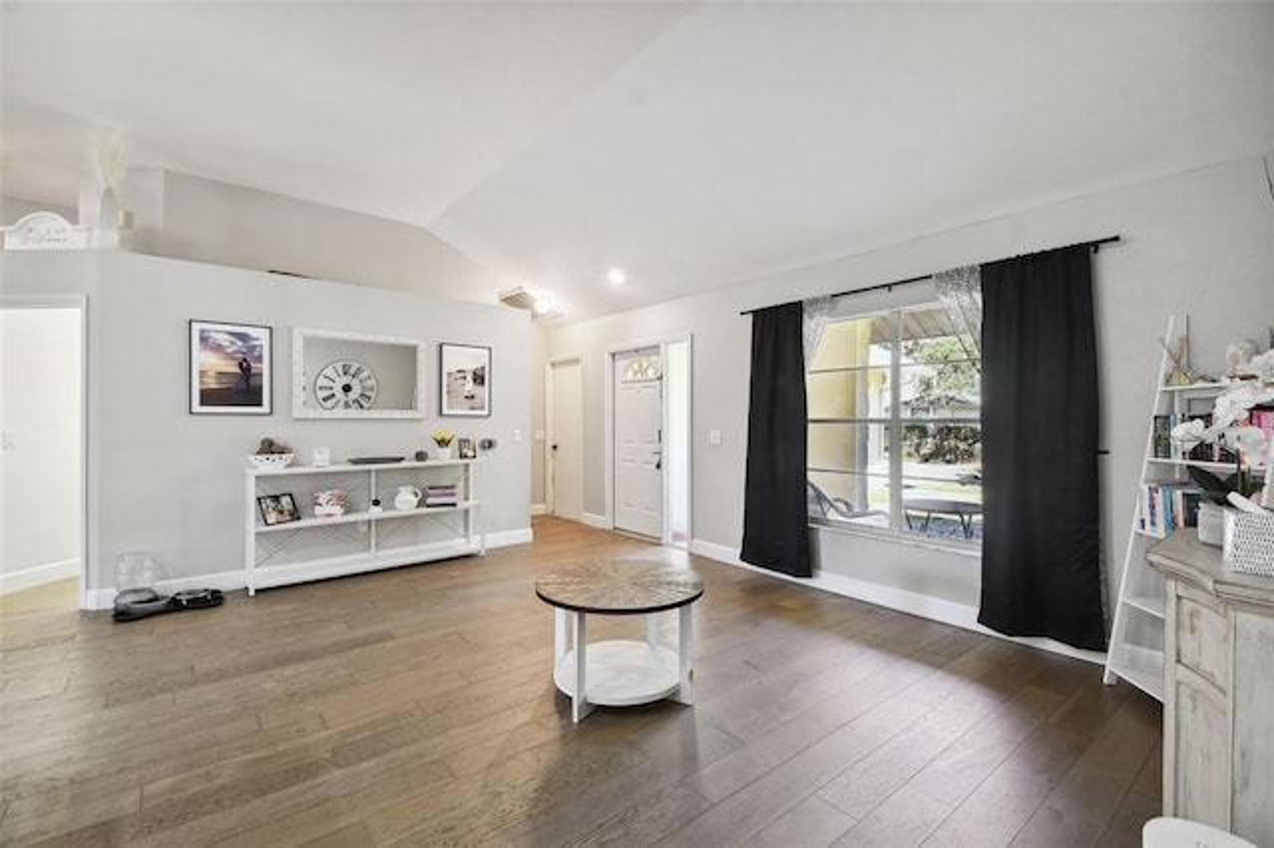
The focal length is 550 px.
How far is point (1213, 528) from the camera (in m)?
1.78
